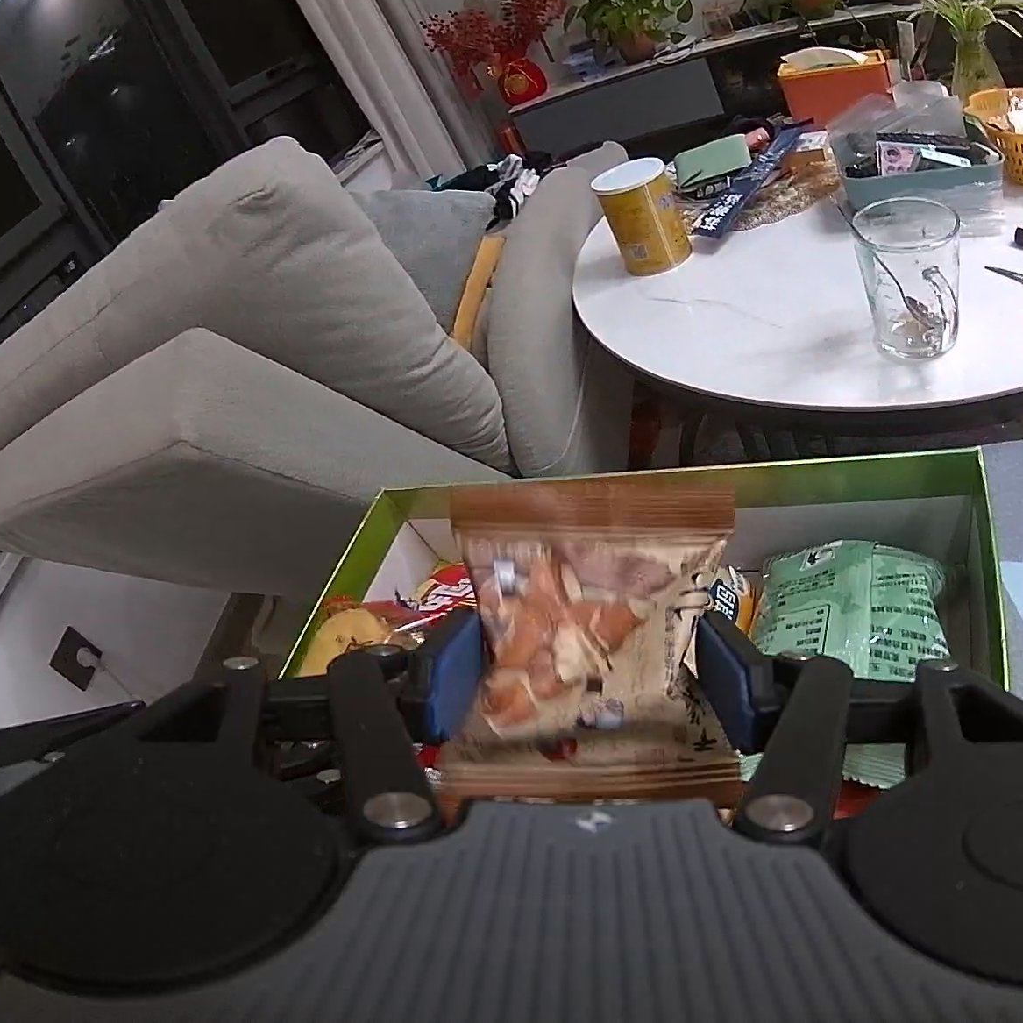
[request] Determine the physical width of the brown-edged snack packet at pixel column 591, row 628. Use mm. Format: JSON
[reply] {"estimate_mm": 49}
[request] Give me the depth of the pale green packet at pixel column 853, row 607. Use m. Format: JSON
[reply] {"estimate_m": 0.174}
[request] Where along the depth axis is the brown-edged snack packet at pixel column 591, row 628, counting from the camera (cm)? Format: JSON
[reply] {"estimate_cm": 13.4}
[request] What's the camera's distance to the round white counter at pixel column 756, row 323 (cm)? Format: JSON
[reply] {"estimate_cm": 58.3}
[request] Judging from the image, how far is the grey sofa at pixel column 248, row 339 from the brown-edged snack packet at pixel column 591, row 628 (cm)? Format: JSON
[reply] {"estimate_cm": 36.2}
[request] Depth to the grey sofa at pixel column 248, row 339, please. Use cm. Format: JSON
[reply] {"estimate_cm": 38.8}
